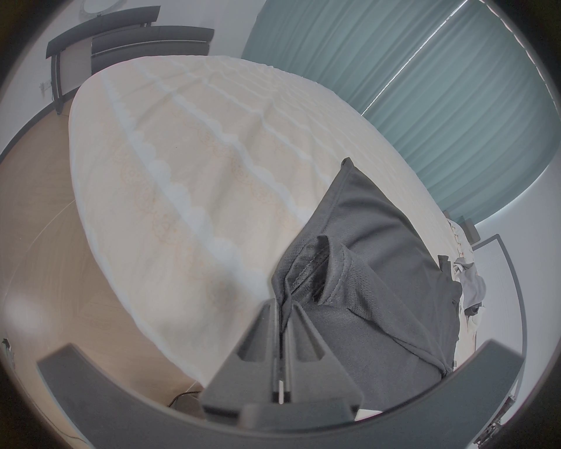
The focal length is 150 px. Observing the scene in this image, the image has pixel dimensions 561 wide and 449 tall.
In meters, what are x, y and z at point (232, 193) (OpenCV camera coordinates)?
(-0.037, -0.024, 0.116)

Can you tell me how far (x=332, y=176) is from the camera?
0.629 ft

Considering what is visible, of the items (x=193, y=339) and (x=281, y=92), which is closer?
(x=193, y=339)

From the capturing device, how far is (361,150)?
1.083 ft

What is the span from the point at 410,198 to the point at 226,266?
53.8 cm

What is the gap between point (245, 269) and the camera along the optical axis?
0.095 meters

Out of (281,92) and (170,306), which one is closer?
(170,306)

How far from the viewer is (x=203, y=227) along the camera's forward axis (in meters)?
0.094

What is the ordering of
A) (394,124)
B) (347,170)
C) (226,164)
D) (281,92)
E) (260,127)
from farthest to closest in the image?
(394,124) → (281,92) → (347,170) → (260,127) → (226,164)

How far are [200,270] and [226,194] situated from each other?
0.195ft

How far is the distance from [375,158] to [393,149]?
2.182ft

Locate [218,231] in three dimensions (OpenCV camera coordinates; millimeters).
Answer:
(-41, 5, 98)

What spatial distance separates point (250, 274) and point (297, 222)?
6.2 centimetres

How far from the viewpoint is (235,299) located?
3.31 inches

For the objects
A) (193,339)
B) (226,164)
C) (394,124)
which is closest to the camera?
(193,339)

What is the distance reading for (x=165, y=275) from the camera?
0.072 metres

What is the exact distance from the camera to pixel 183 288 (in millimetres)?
74

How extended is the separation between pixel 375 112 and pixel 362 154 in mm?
1307

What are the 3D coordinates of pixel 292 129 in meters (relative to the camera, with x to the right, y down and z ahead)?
(0.020, -0.149, 0.214)

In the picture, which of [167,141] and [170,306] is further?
[167,141]

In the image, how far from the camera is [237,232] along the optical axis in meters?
0.104

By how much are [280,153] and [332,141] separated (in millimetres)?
161

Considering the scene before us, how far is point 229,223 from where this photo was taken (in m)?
0.104
